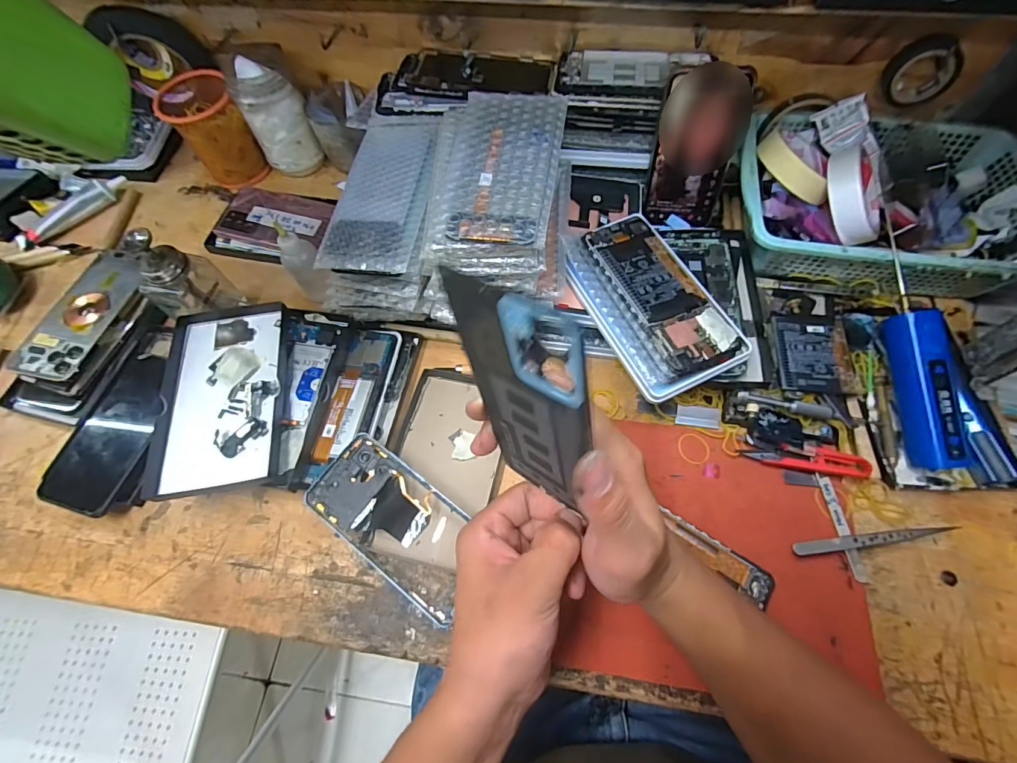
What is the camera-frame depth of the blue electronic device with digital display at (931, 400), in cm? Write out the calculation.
Edge pixels: (911, 311), (944, 470)
Real size across the line of sight ≈ 13.9 cm
Size in pixels = √((944 − 911)² + (470 − 311)²) = 162 px
Focal length ≈ 450 px
Depth = focal length × real size ÷ size in pixels = 450 × 13.9 ÷ 162 = 38.6 cm
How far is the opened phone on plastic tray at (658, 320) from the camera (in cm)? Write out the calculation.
Edge pixels: (602, 226), (706, 381)
Real size across the line of sight ≈ 16.9 cm
Size in pixels = √((706 − 602)² + (381 − 226)²) = 187 px
Depth = focal length × real size ÷ size in pixels = 450 × 16.9 ÷ 187 = 40.7 cm
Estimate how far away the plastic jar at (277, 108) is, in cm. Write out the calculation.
Edge pixels: (240, 54), (306, 176)
Real size across the line of sight ≈ 16.9 cm
Size in pixels = √((306 − 240)² + (176 − 54)²) = 139 px
Depth = focal length × real size ÷ size in pixels = 450 × 16.9 ÷ 139 = 54.7 cm
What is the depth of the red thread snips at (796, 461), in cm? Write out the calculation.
Edge pixels: (737, 449), (873, 468)
Real size across the line of sight ≈ 12.0 cm
Size in pixels = √((873 − 737)² + (468 − 449)²) = 137 px
Depth = focal length × real size ÷ size in pixels = 450 × 12.0 ÷ 137 = 39.4 cm
